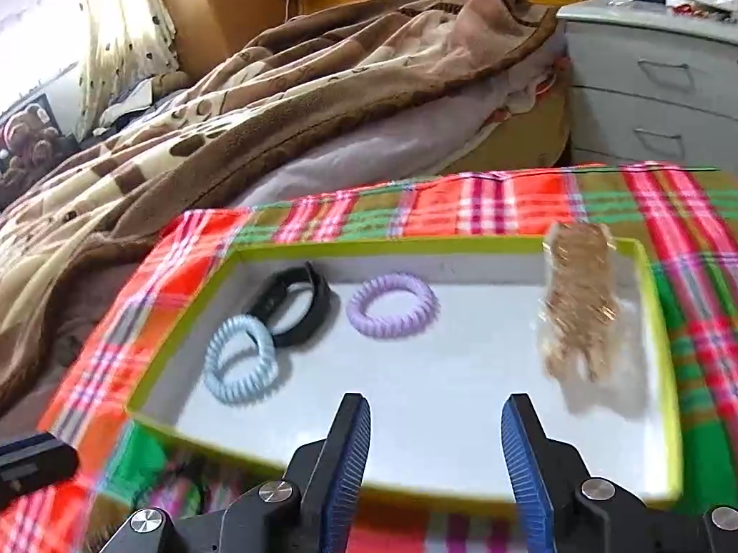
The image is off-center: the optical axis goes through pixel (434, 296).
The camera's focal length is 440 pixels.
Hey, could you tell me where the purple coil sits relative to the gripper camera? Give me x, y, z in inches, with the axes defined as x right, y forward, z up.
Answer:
(-1.1, 9.8, -0.7)
